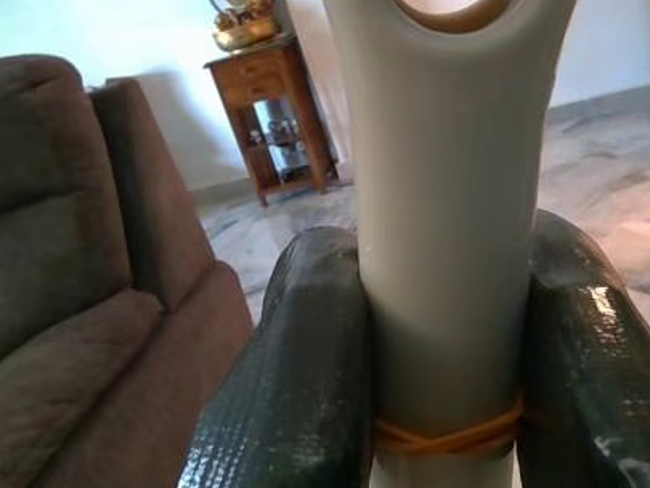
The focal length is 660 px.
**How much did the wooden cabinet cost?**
The photo doesn't show what the cabinet cost, so I can't tell.

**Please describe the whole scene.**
Two dark gripper fingers hold a pale, smooth object with a rounded opening near its top and an orange band around its lower part. Behind it is a room with brown padded seating, a small wooden cabinet with a golden item on top, pale walls and a shiny marble-like floor.

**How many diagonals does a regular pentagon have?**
A regular pentagon has five diagonals.

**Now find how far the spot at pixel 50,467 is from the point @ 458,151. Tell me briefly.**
96.5cm

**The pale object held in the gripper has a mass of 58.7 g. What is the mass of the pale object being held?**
58.7 g

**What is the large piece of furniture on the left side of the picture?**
A brown upholstered sofa or armchair

